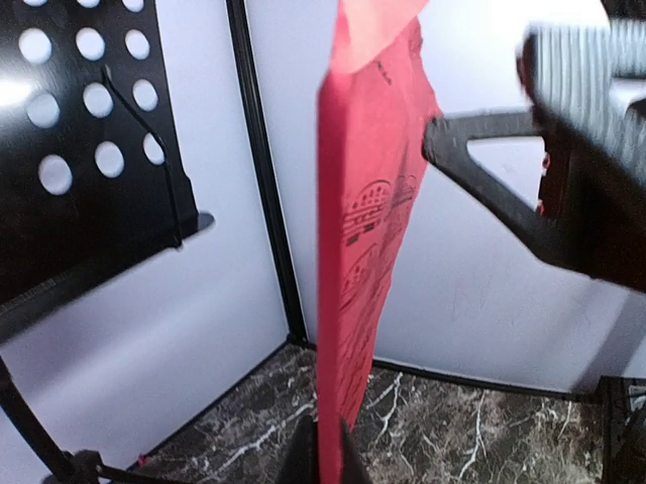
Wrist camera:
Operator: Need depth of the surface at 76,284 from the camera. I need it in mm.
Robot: 168
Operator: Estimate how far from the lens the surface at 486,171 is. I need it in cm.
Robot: 10.6
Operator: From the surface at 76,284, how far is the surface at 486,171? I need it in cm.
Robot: 21.3
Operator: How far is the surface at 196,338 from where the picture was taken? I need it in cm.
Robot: 63.7
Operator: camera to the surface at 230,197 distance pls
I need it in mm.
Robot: 701
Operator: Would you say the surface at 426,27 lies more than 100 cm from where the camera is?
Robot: No
